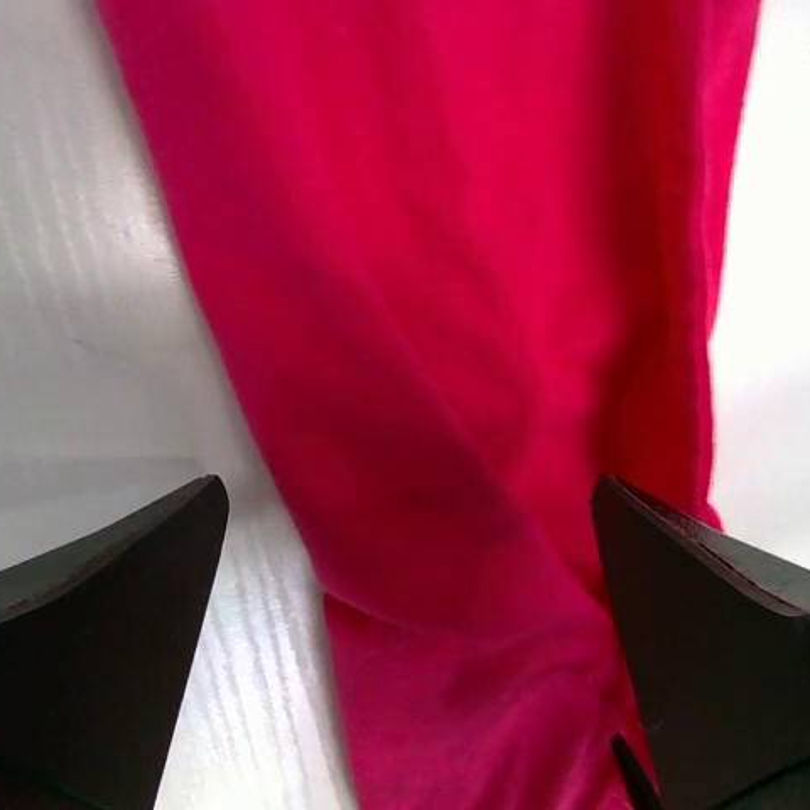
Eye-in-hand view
Does the end effector have to travel left to line up with the magenta cloth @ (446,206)? True or false?

False

If the gripper moves 1 inch in the direction it points, is it still short of the magenta cloth, or not? True or false?

True

